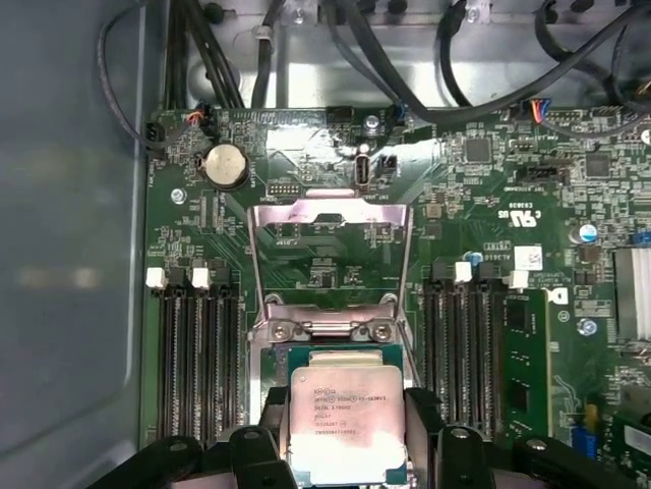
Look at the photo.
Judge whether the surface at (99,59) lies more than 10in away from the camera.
No
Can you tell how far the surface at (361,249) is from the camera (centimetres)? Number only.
19.4
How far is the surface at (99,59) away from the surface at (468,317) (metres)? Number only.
0.192
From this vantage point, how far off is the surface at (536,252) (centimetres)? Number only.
19.2
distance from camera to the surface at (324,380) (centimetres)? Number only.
15.4
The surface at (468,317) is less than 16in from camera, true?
Yes
